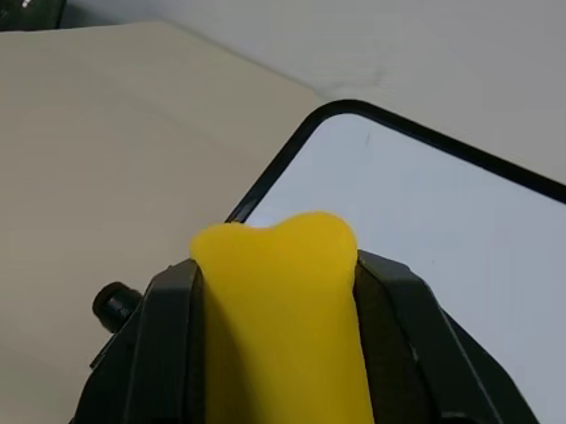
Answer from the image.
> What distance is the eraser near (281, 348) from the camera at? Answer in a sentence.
The camera sees the eraser near (281, 348) at a depth of 0.089 metres.
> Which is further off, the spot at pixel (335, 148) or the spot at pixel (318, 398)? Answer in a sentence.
Between the spot at pixel (318, 398) and the spot at pixel (335, 148), the one that lies farther from the camera is the spot at pixel (335, 148).
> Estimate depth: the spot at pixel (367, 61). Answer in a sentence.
The camera is separated from the spot at pixel (367, 61) by 0.551 metres.
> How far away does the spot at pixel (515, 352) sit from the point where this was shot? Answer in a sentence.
The estimated depth of the spot at pixel (515, 352) from the camera is 0.118 metres.
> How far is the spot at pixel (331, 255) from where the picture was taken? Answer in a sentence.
From the look of it, the spot at pixel (331, 255) is 0.097 metres from the camera.
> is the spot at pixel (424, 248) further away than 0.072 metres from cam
yes
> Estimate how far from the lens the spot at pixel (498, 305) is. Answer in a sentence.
The z-distance from the camera to the spot at pixel (498, 305) is 0.123 metres.
